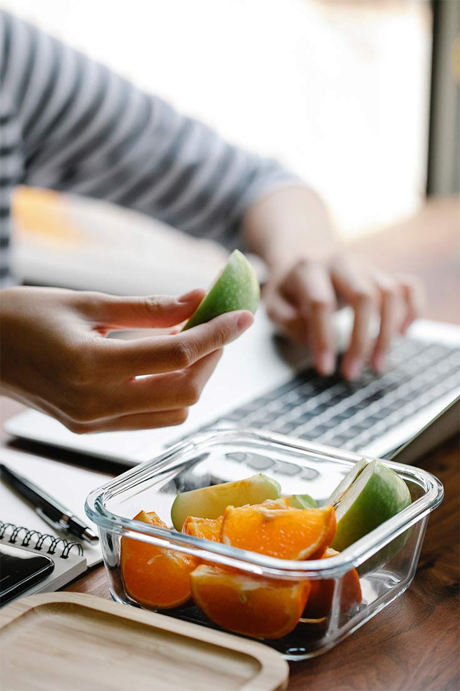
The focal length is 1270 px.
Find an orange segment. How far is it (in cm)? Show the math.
Position in the image: (248, 601)
Endpoints: (192, 587), (301, 614)
Span in pixels = √((301 − 192)² + (614 − 587)²) = 112 px
Physical span ≈ 6.0 cm
Depth = focal length × physical span ÷ span in pixels = 1270 × 6.0 ÷ 112 = 68.0 cm
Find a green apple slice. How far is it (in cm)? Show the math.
Position in the image: (223, 497)
Endpoints: (171, 512), (278, 482)
Span in pixels = √((278 − 171)² + (512 − 482)²) = 111 px
Physical span ≈ 6.7 cm
Depth = focal length × physical span ÷ span in pixels = 1270 × 6.7 ÷ 111 = 76.7 cm
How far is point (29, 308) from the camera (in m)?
0.835
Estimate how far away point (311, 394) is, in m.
1.102
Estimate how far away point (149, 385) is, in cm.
82.7
